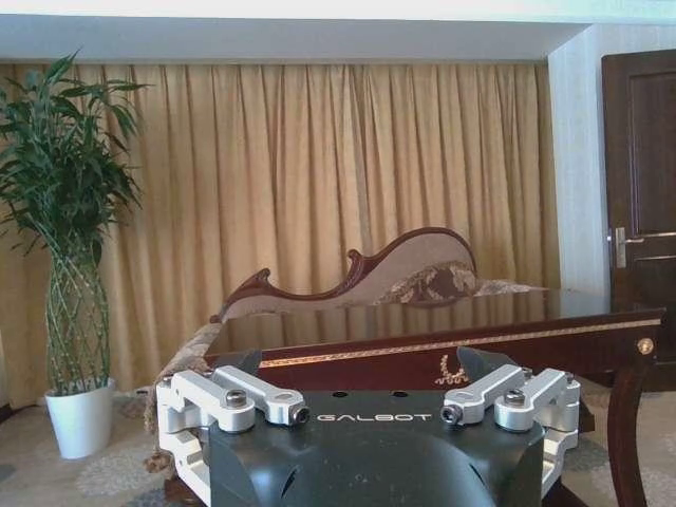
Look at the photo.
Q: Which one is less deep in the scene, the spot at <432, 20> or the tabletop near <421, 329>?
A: The tabletop near <421, 329> is closer to the camera.
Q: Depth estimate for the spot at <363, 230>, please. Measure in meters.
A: The spot at <363, 230> sits about 3.144 meters away.
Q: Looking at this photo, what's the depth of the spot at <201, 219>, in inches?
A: Depth: 117.3 inches.
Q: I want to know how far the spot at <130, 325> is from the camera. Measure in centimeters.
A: The depth is 289.9 centimeters.
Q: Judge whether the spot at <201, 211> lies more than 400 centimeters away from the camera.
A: no
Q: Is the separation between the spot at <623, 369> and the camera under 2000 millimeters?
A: yes
